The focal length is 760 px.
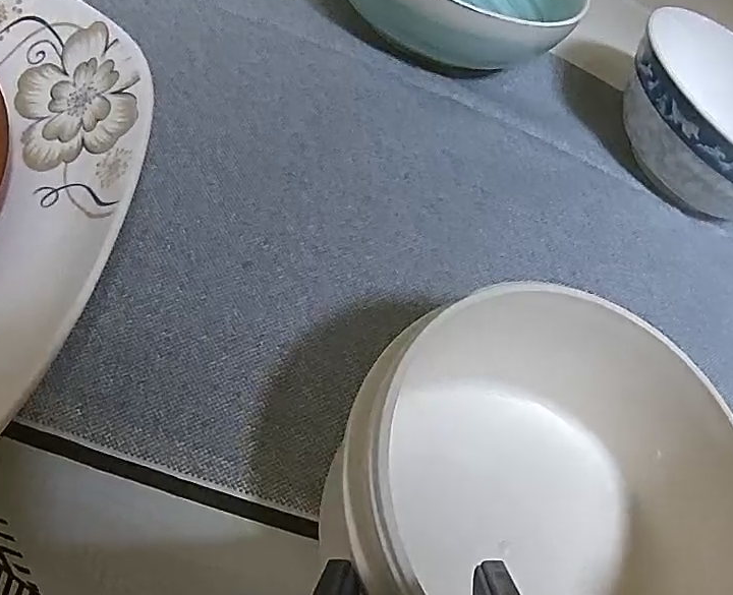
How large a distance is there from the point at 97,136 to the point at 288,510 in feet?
0.392

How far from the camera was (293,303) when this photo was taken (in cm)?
23.7

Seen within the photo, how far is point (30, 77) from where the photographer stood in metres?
0.221

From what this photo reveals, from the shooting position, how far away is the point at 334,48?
12.39 inches

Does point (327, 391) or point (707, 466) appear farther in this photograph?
point (327, 391)

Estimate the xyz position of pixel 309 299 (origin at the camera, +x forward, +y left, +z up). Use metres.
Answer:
(0.240, 0.018, -0.001)

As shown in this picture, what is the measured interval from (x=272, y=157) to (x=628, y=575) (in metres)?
0.183

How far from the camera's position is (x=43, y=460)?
18.1 centimetres

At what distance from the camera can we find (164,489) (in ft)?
0.619

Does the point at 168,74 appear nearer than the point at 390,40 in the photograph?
Yes

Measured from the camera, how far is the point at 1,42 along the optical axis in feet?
0.734

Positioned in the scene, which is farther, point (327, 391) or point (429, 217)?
point (429, 217)

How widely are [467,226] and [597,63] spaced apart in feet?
0.596

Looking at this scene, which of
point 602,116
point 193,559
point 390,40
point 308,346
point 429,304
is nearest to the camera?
point 193,559

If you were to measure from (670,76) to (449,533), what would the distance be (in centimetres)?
22.4

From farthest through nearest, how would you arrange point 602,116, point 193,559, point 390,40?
point 602,116
point 390,40
point 193,559

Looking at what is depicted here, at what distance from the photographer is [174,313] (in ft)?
0.723

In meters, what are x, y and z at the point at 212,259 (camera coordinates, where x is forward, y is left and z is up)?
(0.236, 0.049, 0.012)

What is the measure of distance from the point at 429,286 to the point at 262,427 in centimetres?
8.2

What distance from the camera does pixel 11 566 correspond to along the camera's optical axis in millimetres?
162

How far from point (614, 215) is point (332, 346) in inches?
6.12

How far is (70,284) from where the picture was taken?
172 mm

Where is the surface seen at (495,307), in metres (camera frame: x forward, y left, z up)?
(0.187, -0.032, -0.002)
